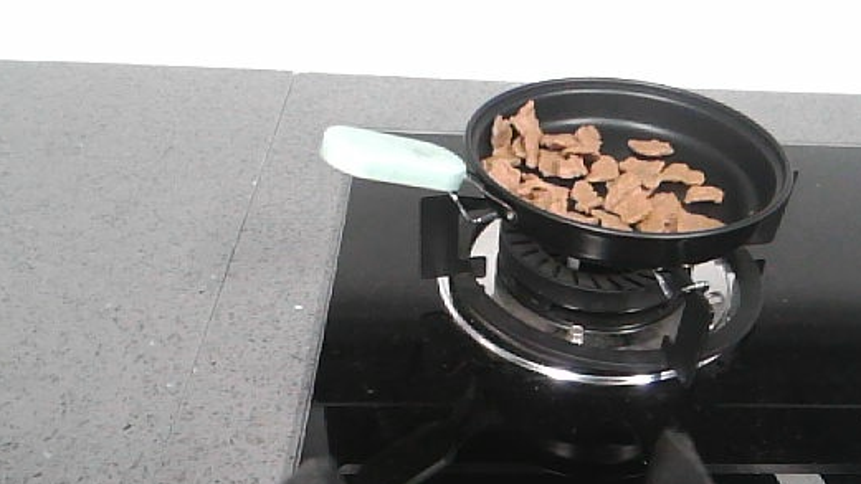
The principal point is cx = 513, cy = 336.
Using the camera axes x forward, y left, z up, what are the x, y, z coordinates of the mint-green handle in cm?
(33.0, 5.9, 7.4)

